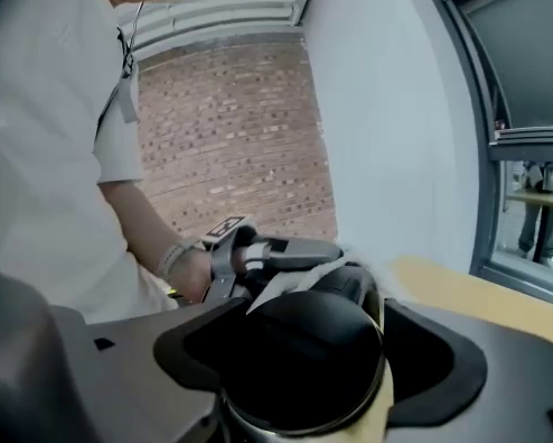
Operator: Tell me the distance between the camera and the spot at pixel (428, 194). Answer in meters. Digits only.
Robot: 0.53
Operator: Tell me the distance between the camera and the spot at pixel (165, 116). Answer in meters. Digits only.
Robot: 1.21
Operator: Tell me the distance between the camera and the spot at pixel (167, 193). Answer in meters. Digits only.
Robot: 1.35
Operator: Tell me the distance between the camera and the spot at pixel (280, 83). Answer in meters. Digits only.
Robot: 1.26
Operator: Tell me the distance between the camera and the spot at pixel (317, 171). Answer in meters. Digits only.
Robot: 1.48
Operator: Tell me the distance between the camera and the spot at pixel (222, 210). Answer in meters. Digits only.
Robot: 1.43
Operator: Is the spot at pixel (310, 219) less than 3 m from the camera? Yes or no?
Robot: yes
